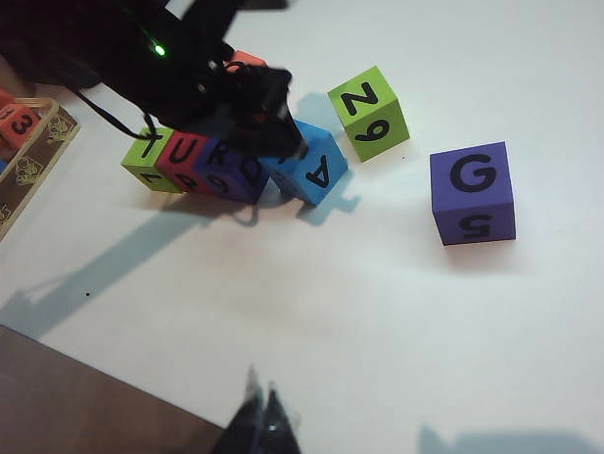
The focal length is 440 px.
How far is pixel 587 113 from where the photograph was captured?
1.139 ft

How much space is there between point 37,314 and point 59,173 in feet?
0.720

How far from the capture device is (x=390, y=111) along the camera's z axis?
0.373 m

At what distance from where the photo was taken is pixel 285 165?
0.378m

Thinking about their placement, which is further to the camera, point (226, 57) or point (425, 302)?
point (425, 302)

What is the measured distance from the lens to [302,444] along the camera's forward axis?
30.9 centimetres

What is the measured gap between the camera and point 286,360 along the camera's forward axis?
13.60 inches

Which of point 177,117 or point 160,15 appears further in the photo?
point 177,117

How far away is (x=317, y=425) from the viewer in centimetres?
31.2

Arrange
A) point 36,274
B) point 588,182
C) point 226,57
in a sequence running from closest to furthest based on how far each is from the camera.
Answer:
point 226,57, point 588,182, point 36,274

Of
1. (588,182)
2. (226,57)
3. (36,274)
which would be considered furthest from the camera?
(36,274)

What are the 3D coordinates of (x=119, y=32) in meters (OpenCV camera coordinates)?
(-0.100, -0.106, 0.245)

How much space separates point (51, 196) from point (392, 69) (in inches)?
18.33

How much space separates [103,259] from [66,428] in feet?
3.165

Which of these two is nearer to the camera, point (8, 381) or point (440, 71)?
point (440, 71)

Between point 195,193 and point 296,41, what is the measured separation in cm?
23.2

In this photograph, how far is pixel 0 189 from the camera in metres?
0.587

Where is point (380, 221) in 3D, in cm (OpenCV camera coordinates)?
(6.6, -0.5, 37.4)

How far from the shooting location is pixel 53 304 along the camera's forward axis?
488 mm

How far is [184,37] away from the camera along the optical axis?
26.9 centimetres

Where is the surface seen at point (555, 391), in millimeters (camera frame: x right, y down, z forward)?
(151, 98, 266)

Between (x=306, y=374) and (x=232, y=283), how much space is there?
0.113 m

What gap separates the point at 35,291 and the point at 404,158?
433 millimetres
